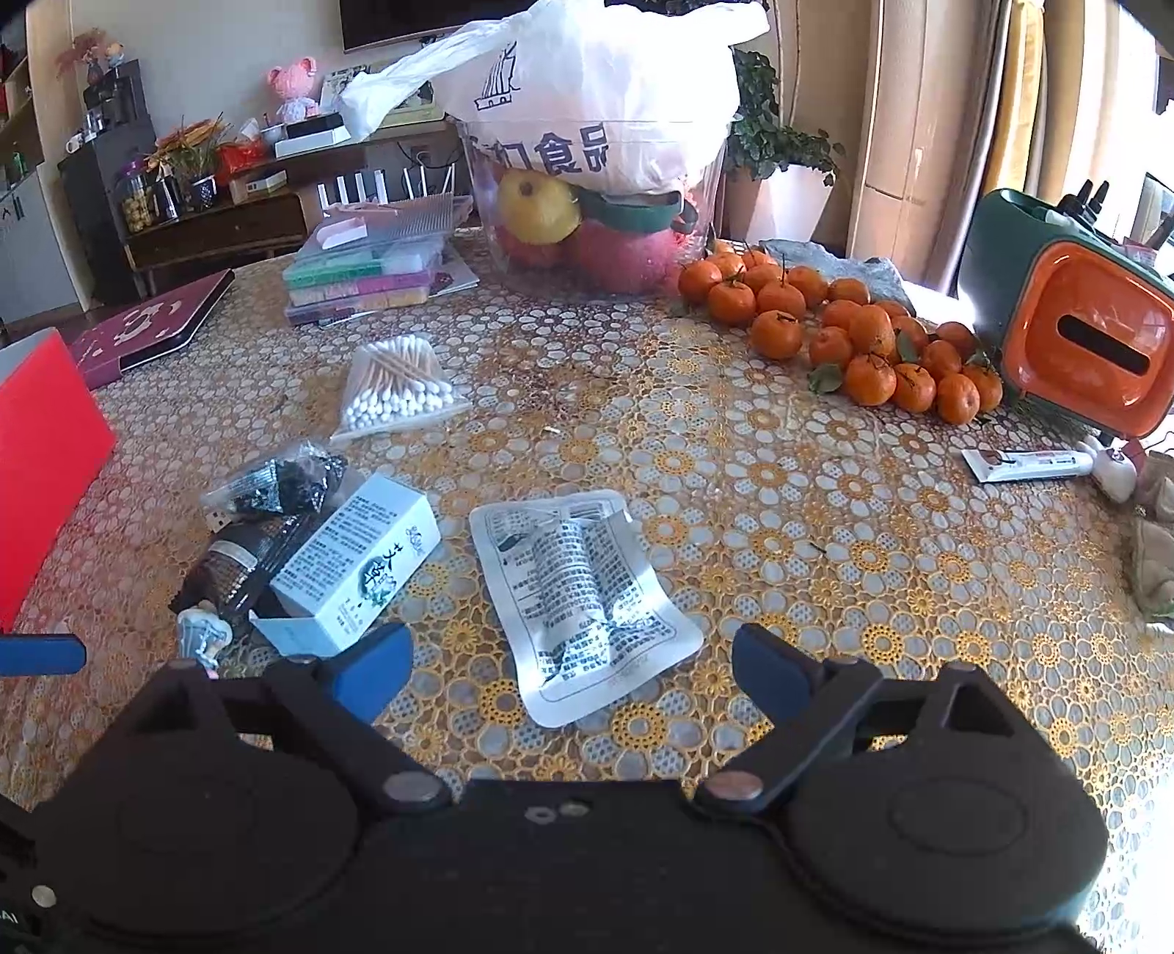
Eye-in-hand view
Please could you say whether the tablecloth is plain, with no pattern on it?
No, the tablecloth is covered in a floral pattern.
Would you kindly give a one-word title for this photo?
Tabletop
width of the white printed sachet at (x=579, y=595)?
It measures about 6.2 centimetres.
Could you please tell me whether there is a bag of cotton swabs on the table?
Yes, there is.
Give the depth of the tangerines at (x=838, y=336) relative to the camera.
31.4 centimetres, roughly.
